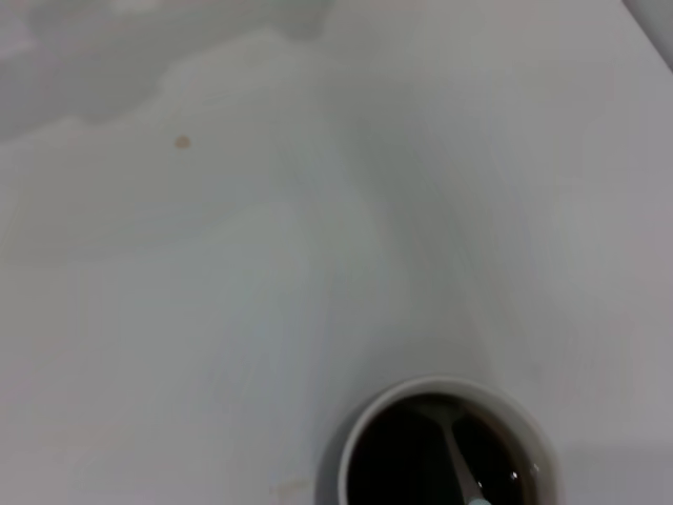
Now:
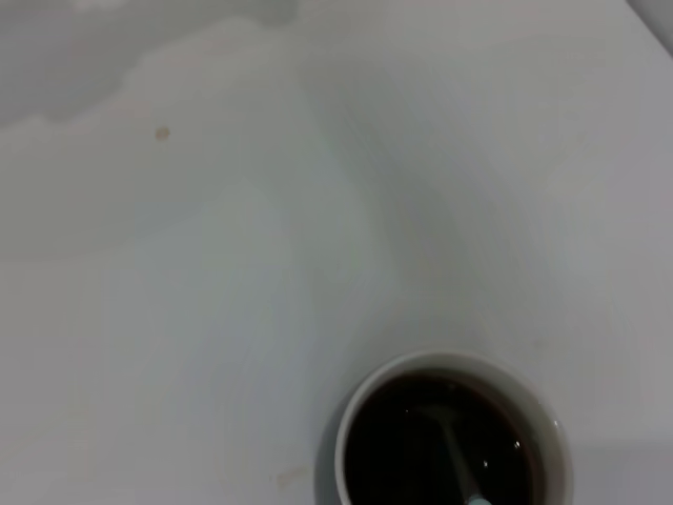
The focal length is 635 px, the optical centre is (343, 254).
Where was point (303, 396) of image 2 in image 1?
[307, 410]
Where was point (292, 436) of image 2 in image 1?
[295, 449]
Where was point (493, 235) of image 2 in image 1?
[501, 261]
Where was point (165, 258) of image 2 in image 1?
[180, 266]
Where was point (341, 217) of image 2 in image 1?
[353, 235]
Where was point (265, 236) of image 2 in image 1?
[278, 250]
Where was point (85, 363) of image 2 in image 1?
[98, 366]
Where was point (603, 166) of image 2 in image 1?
[612, 199]
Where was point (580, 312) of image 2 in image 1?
[582, 344]
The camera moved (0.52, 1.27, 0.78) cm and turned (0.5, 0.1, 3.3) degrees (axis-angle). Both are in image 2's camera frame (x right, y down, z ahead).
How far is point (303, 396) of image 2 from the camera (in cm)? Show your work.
Same point in image 1: (307, 410)
Lens distortion: small
With the camera's turn undone = (307, 410) rotated by (-0.5, -0.1, -3.3) degrees = (315, 418)
Parallax in y = 418 - 396 = 22 px
Pixels from centre = 418 - 254 = 164 px
Depth = (focal length * move down - pixels from centre * move ahead) / parallax = (635 * 1.27 - 164 * 0.78) / 22 = (806.45 - 127.92) / 22 = 678.53 / 22 = 30.8 cm
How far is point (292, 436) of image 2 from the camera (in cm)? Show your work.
Same point in image 1: (295, 449)
Lens distortion: small
With the camera's turn undone = (295, 449) rotated by (-0.5, -0.1, -3.3) degrees = (305, 458)
Parallax in y = 458 - 436 = 22 px
Pixels from centre = 458 - 254 = 204 px
Depth = (focal length * move down - pixels from centre * move ahead) / parallax = (635 * 1.27 - 204 * 0.78) / 22 = (806.45 - 159.12) / 22 = 647.33 / 22 = 29.4 cm
